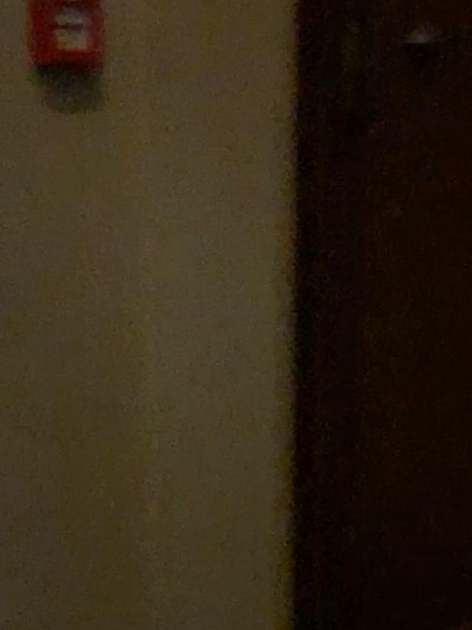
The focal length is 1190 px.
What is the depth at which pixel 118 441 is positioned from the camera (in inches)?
91.9

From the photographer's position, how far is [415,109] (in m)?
1.98

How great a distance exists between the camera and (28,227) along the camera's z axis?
6.90ft

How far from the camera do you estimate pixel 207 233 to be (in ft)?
7.35

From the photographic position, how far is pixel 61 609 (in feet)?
7.41

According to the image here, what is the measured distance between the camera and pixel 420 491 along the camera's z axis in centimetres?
206

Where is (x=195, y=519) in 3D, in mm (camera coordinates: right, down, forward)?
(-79, 408, 2349)

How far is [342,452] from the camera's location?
2174mm

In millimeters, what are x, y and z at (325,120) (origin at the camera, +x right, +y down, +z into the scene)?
(155, -335, 2086)

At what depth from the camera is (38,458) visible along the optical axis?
85.6 inches

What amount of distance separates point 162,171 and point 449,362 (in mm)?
677

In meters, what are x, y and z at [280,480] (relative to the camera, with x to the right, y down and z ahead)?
(0.08, 0.31, 2.20)

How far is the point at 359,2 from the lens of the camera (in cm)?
203
